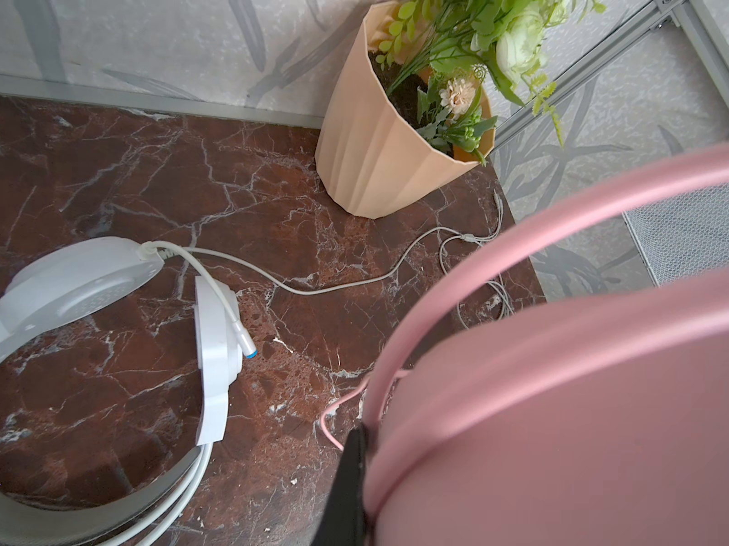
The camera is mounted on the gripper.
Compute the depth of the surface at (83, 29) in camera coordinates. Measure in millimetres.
303 mm

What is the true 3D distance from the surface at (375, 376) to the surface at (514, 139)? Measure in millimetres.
843 mm

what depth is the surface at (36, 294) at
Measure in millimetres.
195 mm

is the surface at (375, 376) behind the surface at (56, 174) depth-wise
no

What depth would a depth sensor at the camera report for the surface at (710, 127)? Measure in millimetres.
503 mm

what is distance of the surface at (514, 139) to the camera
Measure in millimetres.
762 mm

